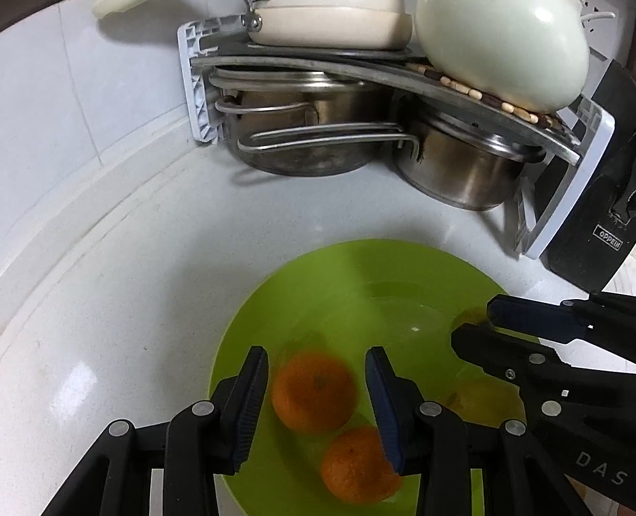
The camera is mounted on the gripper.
Q1. Report the depth value at the spot at pixel 428,62. Round it.
A1. about 8 inches

Q2. How much distance lies between the spot at pixel 548,293 and the spot at pixel 503,123, point to point? Round it.
A2. about 7 inches

Q3. Order the spot at pixel 269,29 and the spot at pixel 503,123 by distance to the camera: which is closest?
A3. the spot at pixel 503,123

Q4. From this vantage point, how far off is the spot at pixel 548,293? Round it.
A4. about 9 inches

Q5. Find the real distance, not the image one, between the spot at pixel 510,287 and the spot at pixel 310,133. Round it.
A5. about 9 inches

Q6. Find the distance between the spot at pixel 377,278 and the camera. Round it.
A6. about 8 inches

